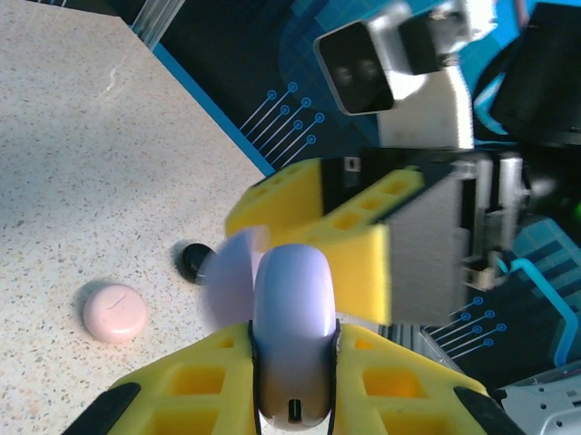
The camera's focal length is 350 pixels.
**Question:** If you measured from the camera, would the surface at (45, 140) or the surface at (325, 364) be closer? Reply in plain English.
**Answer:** Of the surface at (45, 140) and the surface at (325, 364), nearest the camera position is the surface at (325, 364).

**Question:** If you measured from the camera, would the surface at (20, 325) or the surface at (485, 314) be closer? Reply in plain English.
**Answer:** Of the surface at (20, 325) and the surface at (485, 314), nearest the camera position is the surface at (20, 325).

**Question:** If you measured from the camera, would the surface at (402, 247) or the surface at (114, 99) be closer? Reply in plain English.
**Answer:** Of the surface at (402, 247) and the surface at (114, 99), nearest the camera position is the surface at (402, 247).

